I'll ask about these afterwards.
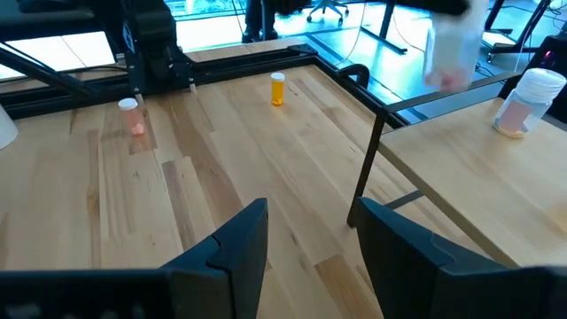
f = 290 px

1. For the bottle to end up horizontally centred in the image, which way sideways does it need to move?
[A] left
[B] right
A
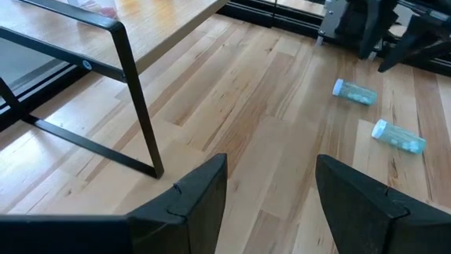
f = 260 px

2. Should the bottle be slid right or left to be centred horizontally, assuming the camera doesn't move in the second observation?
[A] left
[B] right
A
